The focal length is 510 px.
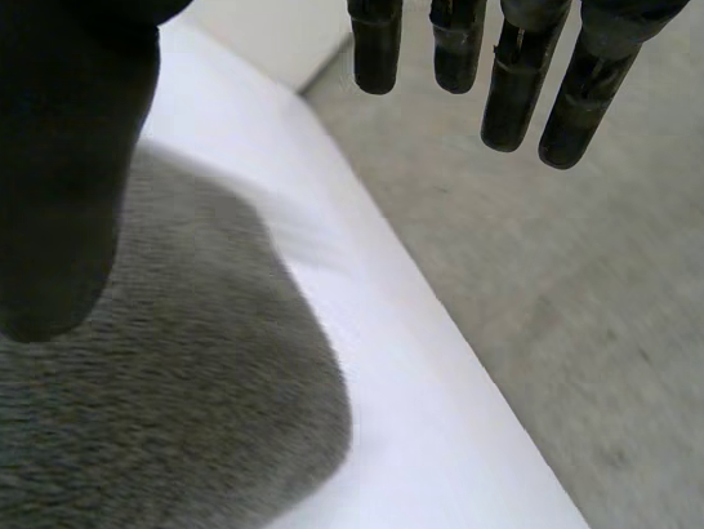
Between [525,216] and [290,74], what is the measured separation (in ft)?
1.62

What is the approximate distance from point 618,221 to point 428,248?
10.12 inches

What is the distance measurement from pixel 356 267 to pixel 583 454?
349 millimetres

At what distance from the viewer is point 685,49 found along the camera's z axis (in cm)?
60.8

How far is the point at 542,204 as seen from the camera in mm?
675

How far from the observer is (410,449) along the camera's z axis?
16.43 inches

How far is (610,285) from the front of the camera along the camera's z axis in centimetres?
60.9

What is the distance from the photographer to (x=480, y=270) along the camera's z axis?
0.71 meters

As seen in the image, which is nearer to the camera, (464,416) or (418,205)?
(464,416)

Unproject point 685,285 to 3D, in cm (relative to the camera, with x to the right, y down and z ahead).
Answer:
(37.6, 2.4, 56.5)

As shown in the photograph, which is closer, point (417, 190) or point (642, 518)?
point (642, 518)

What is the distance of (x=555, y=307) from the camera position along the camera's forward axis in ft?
2.10

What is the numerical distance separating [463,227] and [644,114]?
26.4 centimetres

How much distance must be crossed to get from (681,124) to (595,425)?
1.212 ft

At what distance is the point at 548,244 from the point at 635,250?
101 mm

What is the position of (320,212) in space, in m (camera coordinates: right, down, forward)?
(-0.038, -0.063, 0.619)

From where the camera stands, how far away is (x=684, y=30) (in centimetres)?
61.2

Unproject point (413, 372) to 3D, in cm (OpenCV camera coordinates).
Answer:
(6.2, 10.9, 51.0)

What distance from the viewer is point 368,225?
72.8 cm

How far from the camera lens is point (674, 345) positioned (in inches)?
22.05

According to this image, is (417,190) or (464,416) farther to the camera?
(417,190)
